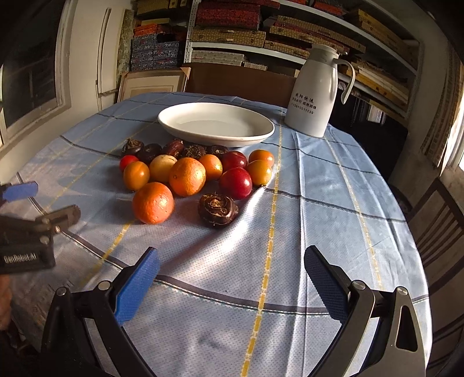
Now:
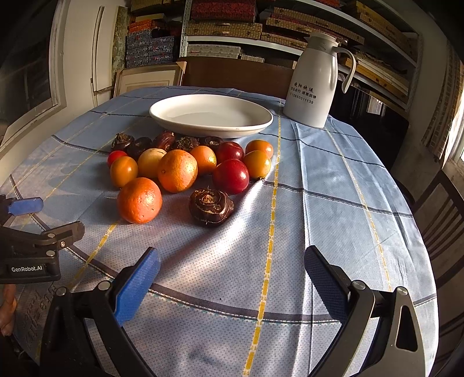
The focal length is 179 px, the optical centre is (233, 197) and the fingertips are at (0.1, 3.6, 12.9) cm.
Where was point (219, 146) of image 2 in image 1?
[225, 155]
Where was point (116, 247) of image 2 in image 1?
[131, 245]
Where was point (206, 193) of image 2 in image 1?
[214, 198]
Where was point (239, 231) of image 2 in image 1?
[242, 232]
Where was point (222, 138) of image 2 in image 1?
[227, 147]
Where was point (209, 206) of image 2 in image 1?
[217, 209]
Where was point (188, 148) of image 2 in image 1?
[196, 155]
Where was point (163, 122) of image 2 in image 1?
[172, 129]
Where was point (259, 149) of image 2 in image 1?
[261, 158]
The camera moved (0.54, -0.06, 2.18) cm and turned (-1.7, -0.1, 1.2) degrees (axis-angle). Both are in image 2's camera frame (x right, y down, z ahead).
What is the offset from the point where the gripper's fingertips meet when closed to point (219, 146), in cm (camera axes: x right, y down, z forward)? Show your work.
Same point in image 1: (225, 155)
Lens distortion: small
Corrected for the turn = (225, 155) rotated by (1.7, 0.1, -1.2) degrees = (224, 150)
Shift in x = 224 - 219 = 5 px, too small to triangulate
Depth ≈ 22.3 cm
Right of the camera ≈ -1.7 cm
Down from the camera ≈ -6.6 cm
From the fingertips = (right, down, depth) - fingertips = (-1.7, -6.6, 22.3) - (0.1, 3.6, 12.9) = (-1.8, -10.2, 9.4) cm
Between the fingers? no
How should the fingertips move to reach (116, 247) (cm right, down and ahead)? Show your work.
Same point in image 1: (131, 245)
Lens distortion: too large to triangulate
Depth ≈ 13.3 cm
Right of the camera ≈ -10.6 cm
Down from the camera ≈ 4.6 cm
From the fingertips = (right, down, depth) - fingertips = (-10.6, 4.6, 13.3) - (0.1, 3.6, 12.9) = (-10.7, 1.0, 0.4) cm
Between the fingers? no
